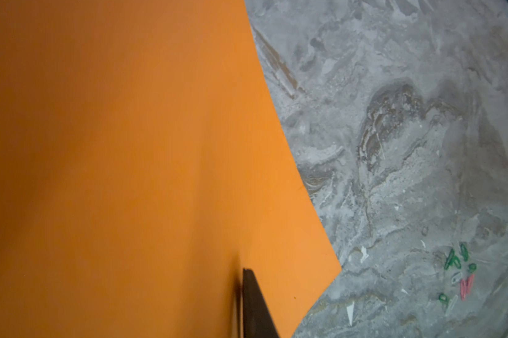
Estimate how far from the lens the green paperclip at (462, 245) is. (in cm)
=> The camera is 26.7 cm from the green paperclip at (462, 245).
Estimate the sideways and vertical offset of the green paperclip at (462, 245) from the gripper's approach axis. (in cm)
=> In the gripper frame, pointing the fingers straight at the green paperclip at (462, 245) calls for a shift of 29.2 cm right and 12.2 cm down.
